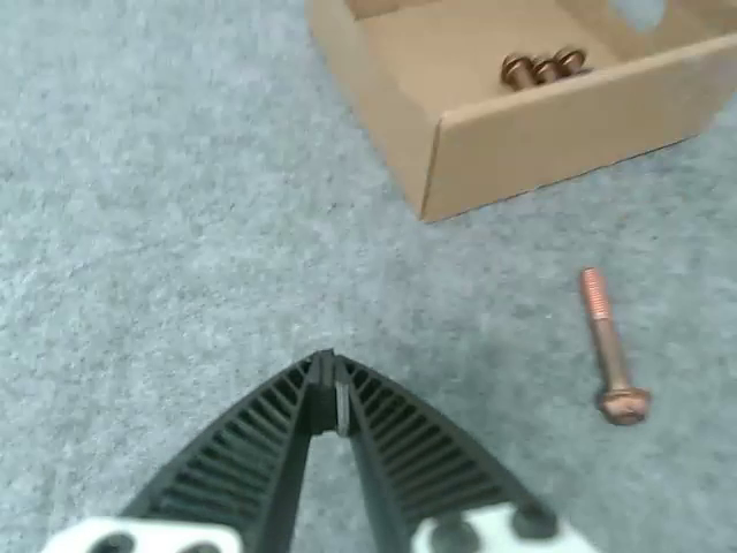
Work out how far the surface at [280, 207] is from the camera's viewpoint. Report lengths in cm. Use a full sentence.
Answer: The surface at [280, 207] sits 27.4 cm from the camera.
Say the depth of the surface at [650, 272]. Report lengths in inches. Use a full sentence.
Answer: The surface at [650, 272] is at a depth of 10.2 in.
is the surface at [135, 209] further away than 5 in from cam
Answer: yes
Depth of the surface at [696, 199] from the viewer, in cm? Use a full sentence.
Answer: From the lens, the surface at [696, 199] is about 28.7 cm away.
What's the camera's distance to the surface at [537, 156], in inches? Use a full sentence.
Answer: In this image, the depth of the surface at [537, 156] is roughly 10.3 in.
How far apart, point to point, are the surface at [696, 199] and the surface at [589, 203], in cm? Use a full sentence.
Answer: The straight-line distance between the surface at [696, 199] and the surface at [589, 203] is 6.1 cm.
